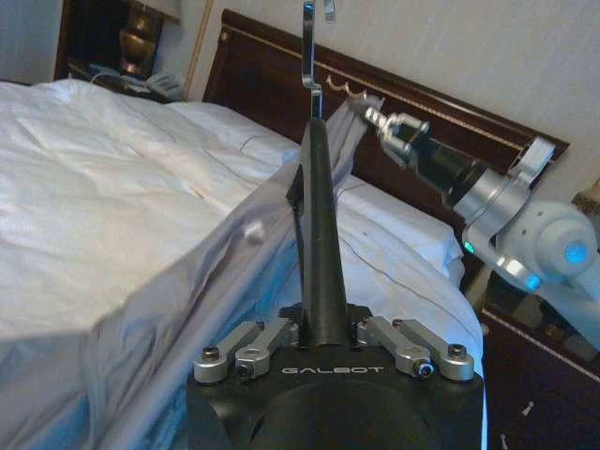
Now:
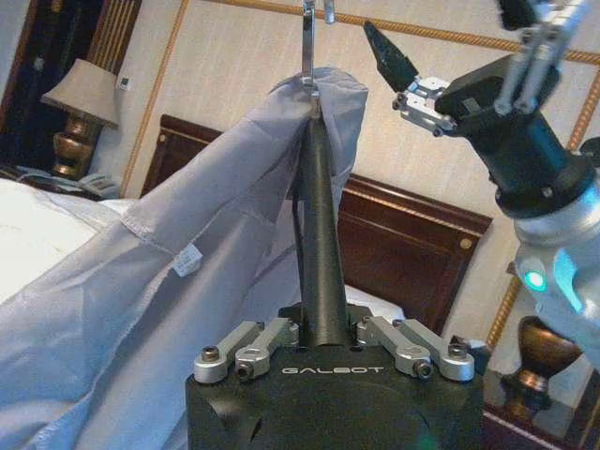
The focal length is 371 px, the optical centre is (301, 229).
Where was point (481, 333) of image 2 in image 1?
hidden
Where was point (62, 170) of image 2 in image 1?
[129, 68]
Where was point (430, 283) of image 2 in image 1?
hidden
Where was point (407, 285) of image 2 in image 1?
hidden
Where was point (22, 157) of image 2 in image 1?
[91, 52]
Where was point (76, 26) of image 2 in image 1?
out of view
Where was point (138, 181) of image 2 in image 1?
[200, 84]
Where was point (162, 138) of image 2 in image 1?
[224, 36]
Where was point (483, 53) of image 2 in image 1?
out of view
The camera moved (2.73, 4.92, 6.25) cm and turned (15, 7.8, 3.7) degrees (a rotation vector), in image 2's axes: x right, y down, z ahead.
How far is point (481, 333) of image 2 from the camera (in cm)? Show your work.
Match in image 1: hidden, so can't triangulate
Depth ≈ 165.9 cm
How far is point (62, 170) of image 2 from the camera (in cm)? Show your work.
Match in image 1: (129, 68)
Lens distortion: small
With the camera's turn undone = (129, 68) rotated by (-15, -7.8, -3.7) degrees = (71, 179)
Shift in x = 71 - 62 = 9 px, too small to triangulate
Depth ≈ 231.5 cm
